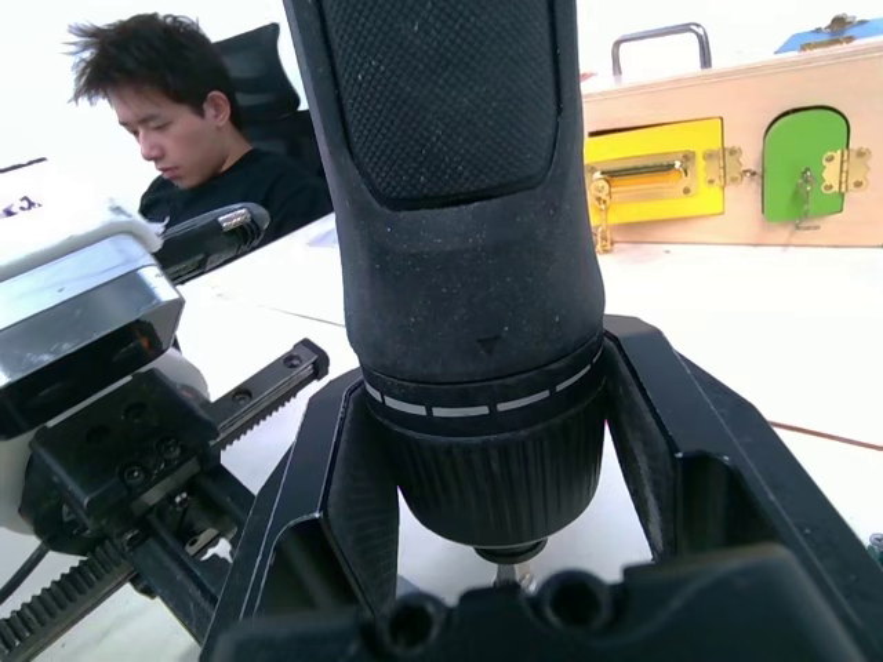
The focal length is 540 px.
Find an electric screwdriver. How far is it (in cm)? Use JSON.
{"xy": [446, 111], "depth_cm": 6.0}
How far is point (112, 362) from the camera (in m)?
0.120
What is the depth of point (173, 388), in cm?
14.3
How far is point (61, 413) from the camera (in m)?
0.119
